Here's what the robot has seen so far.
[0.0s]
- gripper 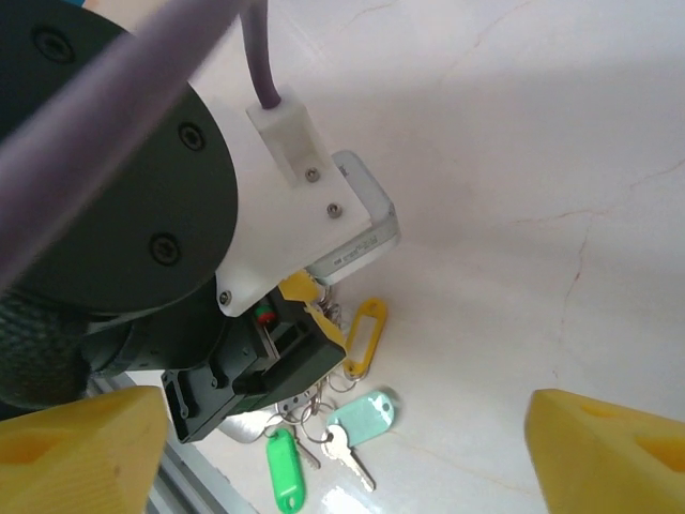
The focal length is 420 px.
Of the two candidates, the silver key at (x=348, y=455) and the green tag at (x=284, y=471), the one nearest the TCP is the silver key.
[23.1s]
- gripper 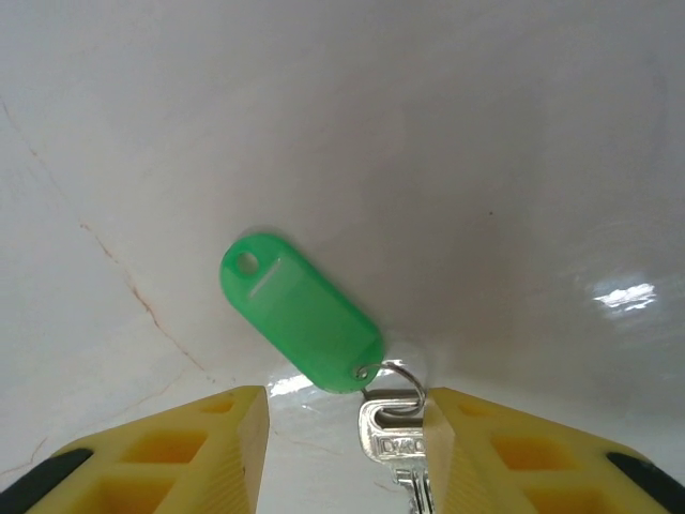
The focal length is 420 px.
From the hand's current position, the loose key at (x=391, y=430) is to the right.
